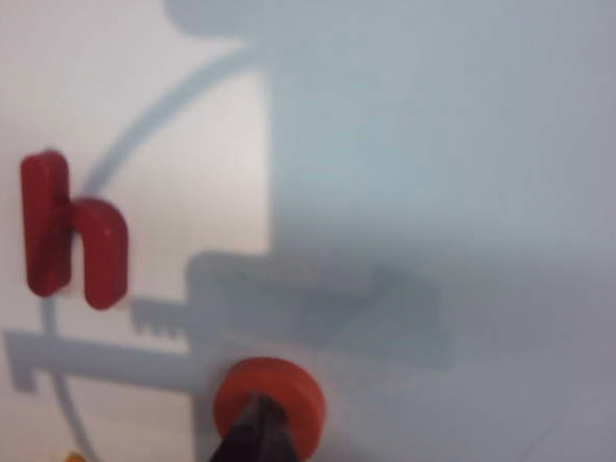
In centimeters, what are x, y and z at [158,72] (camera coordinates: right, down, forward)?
(-2.6, -2.8, 8.3)

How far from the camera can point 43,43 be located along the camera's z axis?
8.5cm

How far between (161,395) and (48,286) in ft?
0.114

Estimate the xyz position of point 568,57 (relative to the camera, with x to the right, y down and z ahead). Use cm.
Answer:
(4.0, -2.6, 7.2)

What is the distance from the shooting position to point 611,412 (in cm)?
9.0

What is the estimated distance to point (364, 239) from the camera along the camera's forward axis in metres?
0.087

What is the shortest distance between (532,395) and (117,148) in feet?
0.305

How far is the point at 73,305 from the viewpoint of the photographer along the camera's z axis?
10.4cm

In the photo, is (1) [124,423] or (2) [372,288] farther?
(1) [124,423]

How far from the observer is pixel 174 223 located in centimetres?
9.3

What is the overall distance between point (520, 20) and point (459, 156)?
2.2 cm

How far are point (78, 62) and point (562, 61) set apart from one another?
0.082m

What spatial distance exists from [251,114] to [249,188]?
0.045 ft

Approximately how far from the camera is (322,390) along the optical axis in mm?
99

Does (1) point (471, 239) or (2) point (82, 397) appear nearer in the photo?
(1) point (471, 239)

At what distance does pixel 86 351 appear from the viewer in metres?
0.108

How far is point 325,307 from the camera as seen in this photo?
3.68 inches

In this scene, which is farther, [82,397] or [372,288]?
[82,397]

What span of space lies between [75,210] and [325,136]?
5.0 cm

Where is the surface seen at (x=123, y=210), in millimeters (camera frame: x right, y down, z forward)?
(-37, -4, 94)

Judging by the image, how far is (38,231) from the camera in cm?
9.3
